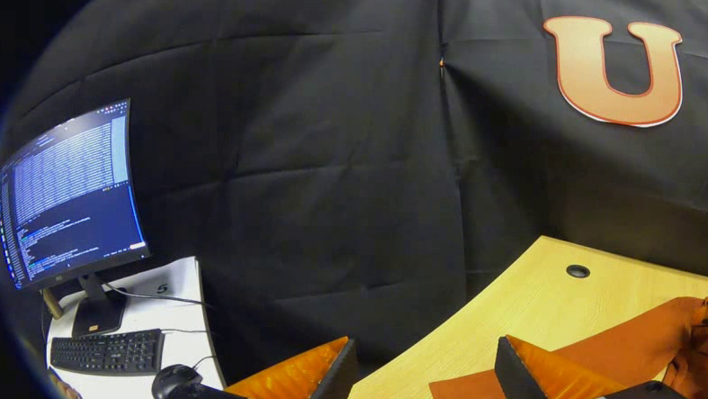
- Given 1400 mm, is the point at (470, 16) nearer the camera than that? Answer yes or no.
= yes
- Given 200 mm, is the point at (633, 46) nearer the camera than that? Answer yes or no.
= no
- Given 1000 mm, is the point at (228, 266) nearer the camera than that? Answer yes or no.
= yes
- Given 500 mm, is the point at (454, 303) nearer the camera than that? Answer yes or no.
= no
- Given 900 mm, is the point at (287, 294) nearer the camera than that? Answer yes or no.
= yes
- Given 400 mm, is the point at (377, 166) nearer the camera than that? Answer yes or no.
= no
- What's the range from the camera to the point at (424, 222) in mm? Leave out the unit.
= 716
- Determine the distance from the point at (377, 166) to the point at (454, 303). In mm, please. Leave out the unit.
= 502
